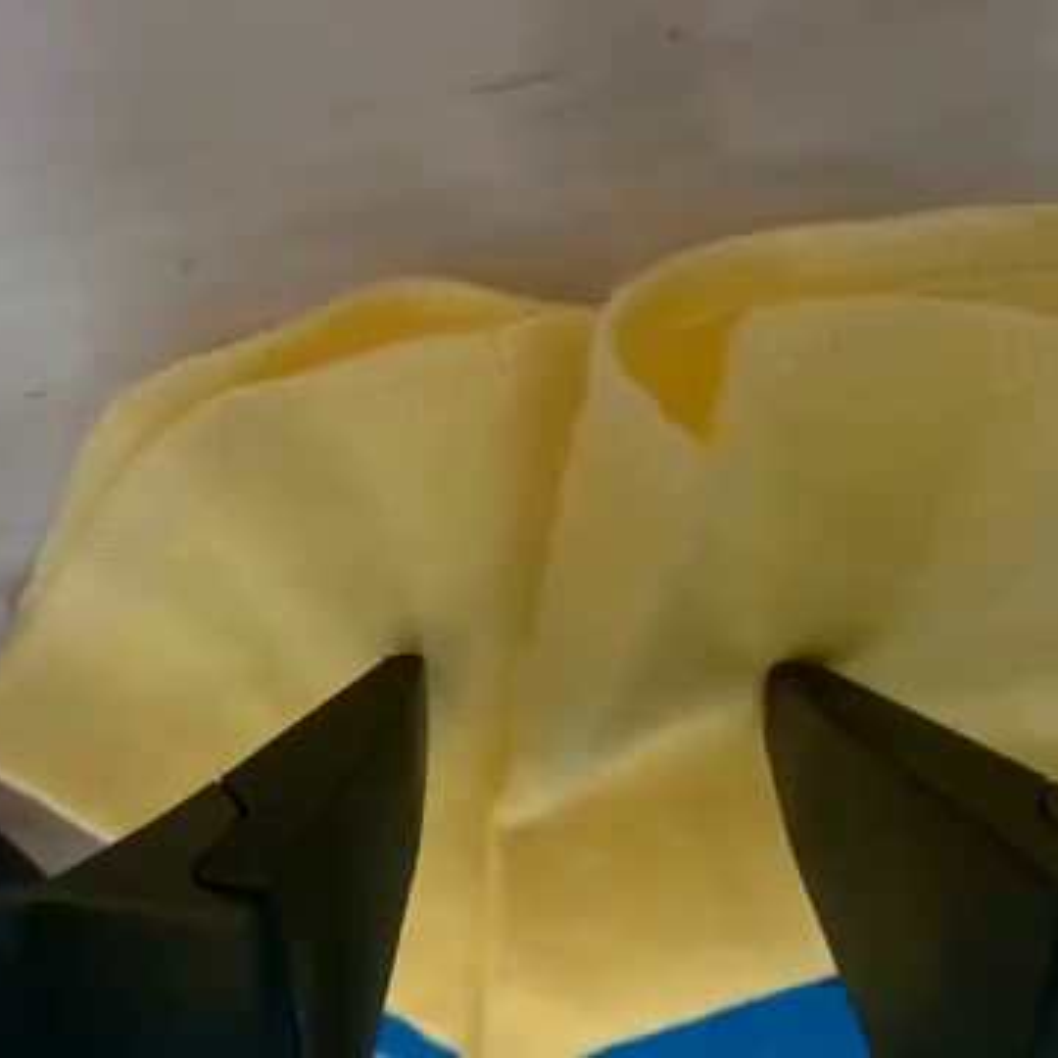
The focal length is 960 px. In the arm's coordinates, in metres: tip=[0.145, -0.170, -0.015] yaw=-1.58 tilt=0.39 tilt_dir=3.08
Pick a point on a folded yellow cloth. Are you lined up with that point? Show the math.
Folded yellow cloth: pixel (756, 559)
Going straight down, the gripper lands at: (611, 704)
Error right in the image ≈ 0.014 m
Error up in the image ≈ 0.021 m
Image right, in the arm's axes = (cos(yaw), sin(yaw)) = (cos(-1.58), sin(-1.58)) = (-0.009, -1.000)
Image up, in the arm's axes = (-sin(yaw), cos(yaw)) = (1.000, -0.009)
Move = error right × image right + error up × image up = 0.014 × (-0.009, -1.000) + 0.021 × (1.000, -0.009) = (0.021, -0.014) m
Goal = tip + move = (0.145, -0.170) + (0.021, -0.014) = (0.166, -0.184) m
Length of the move = √(0.021² + (-0.014)²) = 0.025 m
Lined up (within 0.02 m)? 0.025 ≥ 0.02, so no
